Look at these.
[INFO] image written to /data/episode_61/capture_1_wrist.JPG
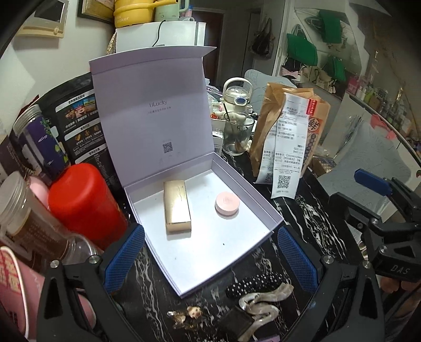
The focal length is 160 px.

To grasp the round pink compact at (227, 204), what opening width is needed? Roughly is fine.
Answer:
Something like 5 cm.
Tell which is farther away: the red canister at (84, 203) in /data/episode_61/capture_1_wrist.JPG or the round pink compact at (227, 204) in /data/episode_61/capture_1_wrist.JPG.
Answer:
The round pink compact is farther.
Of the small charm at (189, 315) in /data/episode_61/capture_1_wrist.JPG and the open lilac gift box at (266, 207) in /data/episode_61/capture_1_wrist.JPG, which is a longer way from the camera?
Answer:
I think the open lilac gift box.
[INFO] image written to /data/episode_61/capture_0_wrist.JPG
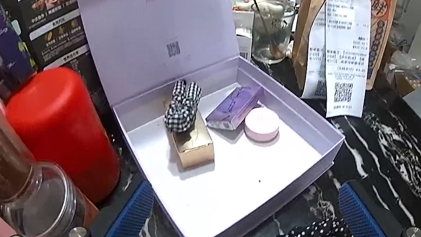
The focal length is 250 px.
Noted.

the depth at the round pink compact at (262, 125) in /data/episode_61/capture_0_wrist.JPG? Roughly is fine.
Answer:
About 35 cm from the camera.
